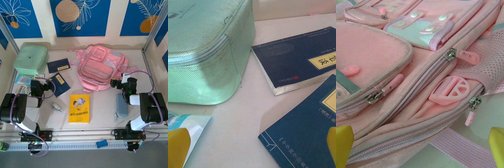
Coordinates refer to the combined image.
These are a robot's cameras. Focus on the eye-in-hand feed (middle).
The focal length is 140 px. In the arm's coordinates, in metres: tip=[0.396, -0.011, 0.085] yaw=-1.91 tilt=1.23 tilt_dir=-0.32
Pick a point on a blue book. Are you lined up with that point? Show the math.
Blue book: pixel (308, 136)
Where the gripper would land if lowered straight down: (263, 164)
Offset right in the picture ≈ 0.051 m
Offset up in the picture ≈ 0.022 m
Picture right, in the arm's axes = (cos(yaw), sin(yaw)) = (cos(-1.91), sin(-1.91)) = (-0.333, -0.943)
Picture up, in the arm's axes = (-sin(yaw), cos(yaw)) = (0.943, -0.333)
Move = offset right * picture right + offset up * picture up = 0.051 * (-0.333, -0.943) + 0.022 * (0.943, -0.333) = (0.004, -0.055) m
New position = tip + move = (0.396, -0.011) + (0.004, -0.055) = (0.400, -0.066) m
Length of the move = sqrt(0.004^2 + (-0.055)^2) = 0.055 m
Lined up (within 0.02 m)? 0.055 >= 0.02, so no
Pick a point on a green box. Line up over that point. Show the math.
Green box: pixel (189, 52)
Where the gripper would land if lowered straight down: (263, 164)
Offset right in the picture ≈ -0.069 m
Offset up in the picture ≈ 0.081 m
Picture right, in the arm's axes = (cos(yaw), sin(yaw)) = (cos(-1.91), sin(-1.91)) = (-0.333, -0.943)
Picture up, in the arm's axes = (-sin(yaw), cos(yaw)) = (0.943, -0.333)
Move = offset right * picture right + offset up * picture up = -0.069 * (-0.333, -0.943) + 0.081 * (0.943, -0.333) = (0.099, 0.038) m
New position = tip + move = (0.396, -0.011) + (0.099, 0.038) = (0.495, 0.027) m
Length of the move = sqrt(0.099^2 + 0.038^2) = 0.106 m
Lined up before moving (within 0.02 m)? 0.106 >= 0.02, so no
